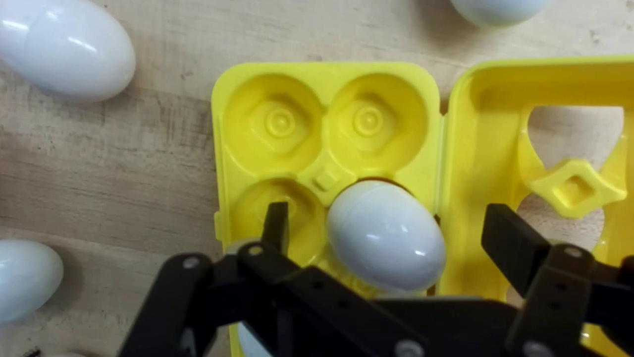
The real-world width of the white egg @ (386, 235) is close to 5 cm.
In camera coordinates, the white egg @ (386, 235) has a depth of 15 cm.
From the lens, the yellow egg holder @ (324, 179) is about 17 cm away.
